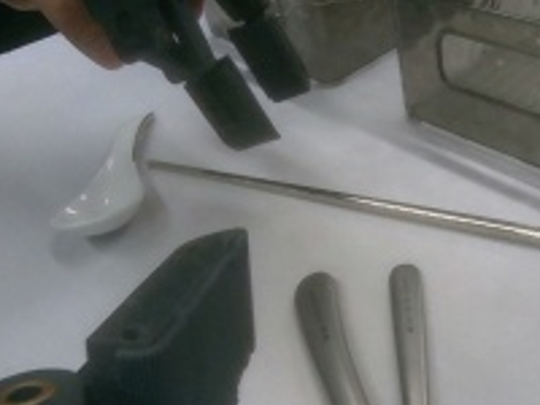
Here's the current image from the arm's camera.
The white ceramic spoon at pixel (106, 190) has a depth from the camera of 34.2 cm.
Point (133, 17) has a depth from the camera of 22.5 cm.
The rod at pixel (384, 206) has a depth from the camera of 27.7 cm.
